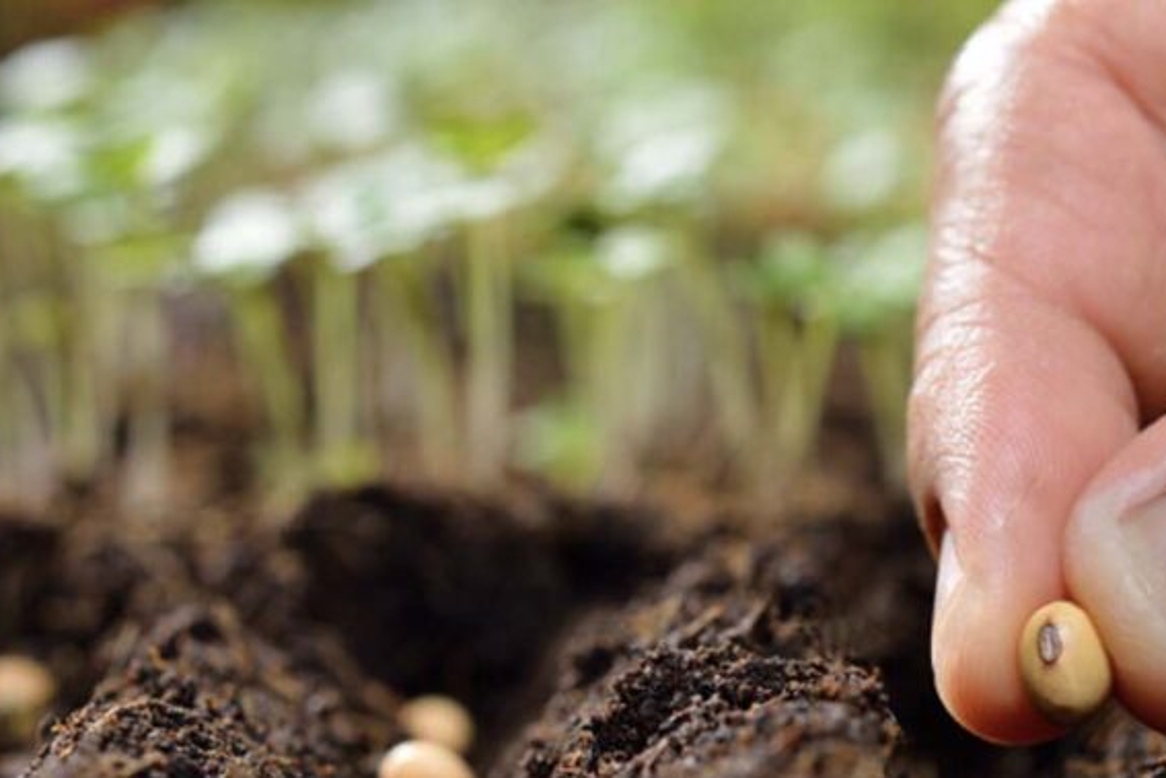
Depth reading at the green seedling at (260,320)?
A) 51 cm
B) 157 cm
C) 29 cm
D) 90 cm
C
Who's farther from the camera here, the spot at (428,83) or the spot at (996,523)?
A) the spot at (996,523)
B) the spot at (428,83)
B
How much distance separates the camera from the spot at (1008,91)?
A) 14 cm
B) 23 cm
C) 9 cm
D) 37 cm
B
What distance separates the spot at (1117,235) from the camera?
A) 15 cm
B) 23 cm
B
